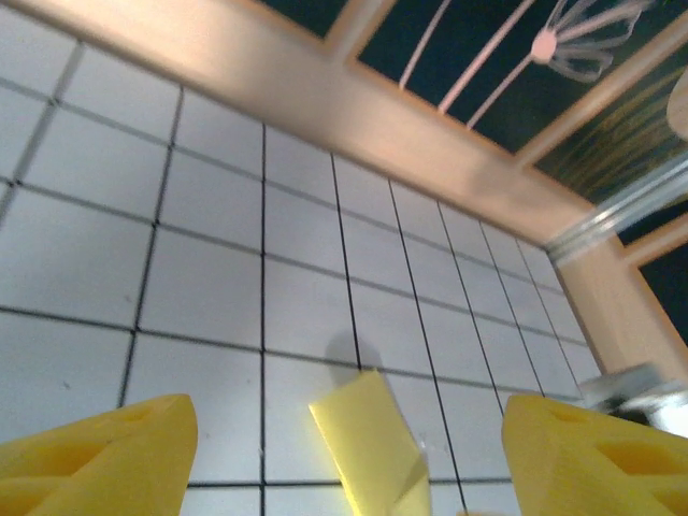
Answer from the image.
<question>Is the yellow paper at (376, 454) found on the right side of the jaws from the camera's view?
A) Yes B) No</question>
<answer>A</answer>
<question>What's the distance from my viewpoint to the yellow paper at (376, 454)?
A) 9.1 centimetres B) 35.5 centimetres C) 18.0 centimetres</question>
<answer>B</answer>
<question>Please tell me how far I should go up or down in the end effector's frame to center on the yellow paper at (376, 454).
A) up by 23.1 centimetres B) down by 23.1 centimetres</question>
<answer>B</answer>
